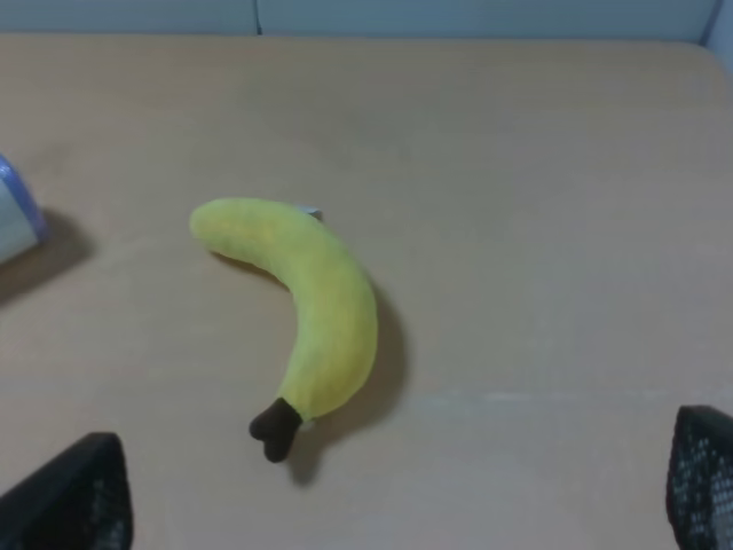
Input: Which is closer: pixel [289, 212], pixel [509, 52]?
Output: pixel [289, 212]
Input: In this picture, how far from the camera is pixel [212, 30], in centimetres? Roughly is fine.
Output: 65 centimeters
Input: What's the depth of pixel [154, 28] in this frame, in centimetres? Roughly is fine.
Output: 65 centimeters
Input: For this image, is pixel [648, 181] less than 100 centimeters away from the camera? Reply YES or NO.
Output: YES
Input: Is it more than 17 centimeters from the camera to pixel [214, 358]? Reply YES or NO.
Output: YES
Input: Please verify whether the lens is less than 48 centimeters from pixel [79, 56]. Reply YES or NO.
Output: NO
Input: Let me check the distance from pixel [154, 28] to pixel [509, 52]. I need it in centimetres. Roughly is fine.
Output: 33 centimeters
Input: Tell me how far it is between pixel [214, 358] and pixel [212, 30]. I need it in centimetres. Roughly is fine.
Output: 37 centimeters
